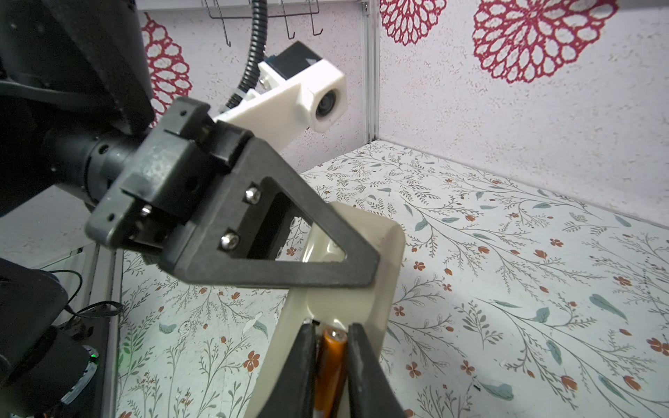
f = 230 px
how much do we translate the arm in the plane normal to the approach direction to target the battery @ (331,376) right 0.1 centimetres, down 0.4 centimetres
